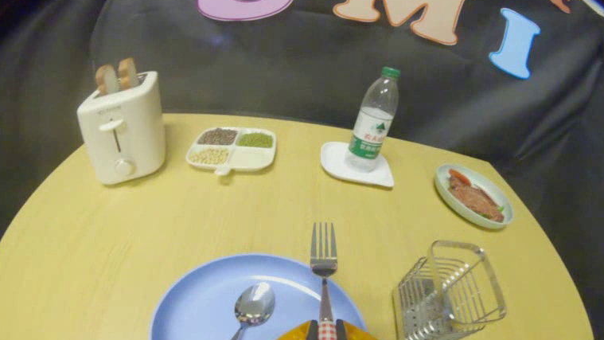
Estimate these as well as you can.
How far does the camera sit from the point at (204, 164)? 42.0 cm
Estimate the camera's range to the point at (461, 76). 59.2 cm
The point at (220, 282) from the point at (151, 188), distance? 23.5 cm
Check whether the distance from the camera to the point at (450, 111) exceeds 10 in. yes
